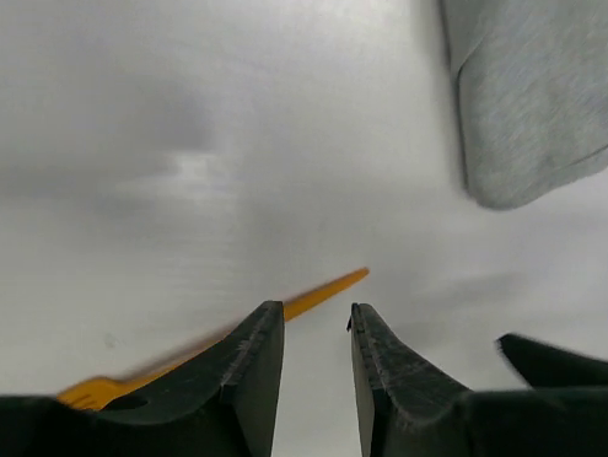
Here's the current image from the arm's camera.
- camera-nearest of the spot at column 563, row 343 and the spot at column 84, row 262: spot at column 84, row 262
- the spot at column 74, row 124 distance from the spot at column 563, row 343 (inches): 16.6
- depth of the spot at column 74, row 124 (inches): 6.3
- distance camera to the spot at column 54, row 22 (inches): 5.8
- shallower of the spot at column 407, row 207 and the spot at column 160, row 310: spot at column 160, row 310
